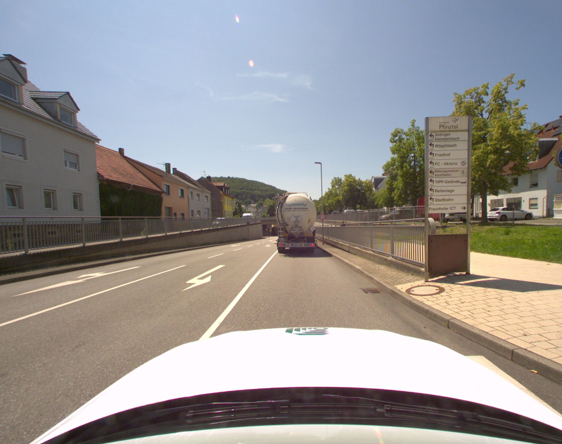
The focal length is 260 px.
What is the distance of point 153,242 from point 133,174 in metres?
16.8

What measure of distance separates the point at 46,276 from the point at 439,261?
476 inches

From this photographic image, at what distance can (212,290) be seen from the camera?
661 centimetres

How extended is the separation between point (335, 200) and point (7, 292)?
49.0m

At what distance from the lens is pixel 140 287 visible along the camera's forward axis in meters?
7.37

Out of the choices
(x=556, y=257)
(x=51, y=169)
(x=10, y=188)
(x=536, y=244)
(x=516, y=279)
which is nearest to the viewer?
(x=516, y=279)

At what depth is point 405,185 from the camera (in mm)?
23361

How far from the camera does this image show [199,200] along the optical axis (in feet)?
159

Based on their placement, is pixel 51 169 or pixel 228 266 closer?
pixel 228 266

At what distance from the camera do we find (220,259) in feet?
46.2

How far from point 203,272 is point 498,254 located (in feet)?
33.7

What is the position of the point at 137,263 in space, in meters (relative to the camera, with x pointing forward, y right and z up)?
(13.09, -6.78, -1.96)

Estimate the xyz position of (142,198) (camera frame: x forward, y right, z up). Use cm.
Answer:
(2857, -1427, 234)

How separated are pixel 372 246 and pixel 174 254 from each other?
13.2 m

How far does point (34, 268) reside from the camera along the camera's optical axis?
33.4 feet

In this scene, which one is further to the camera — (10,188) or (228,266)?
(10,188)

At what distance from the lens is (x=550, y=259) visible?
21.4ft

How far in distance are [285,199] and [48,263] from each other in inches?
426

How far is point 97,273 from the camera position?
9870 mm

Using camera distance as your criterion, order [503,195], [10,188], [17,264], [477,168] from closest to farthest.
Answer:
[17,264] < [477,168] < [10,188] < [503,195]

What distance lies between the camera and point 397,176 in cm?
2623

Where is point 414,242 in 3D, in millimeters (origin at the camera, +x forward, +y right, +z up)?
(7019, 3753, -576)
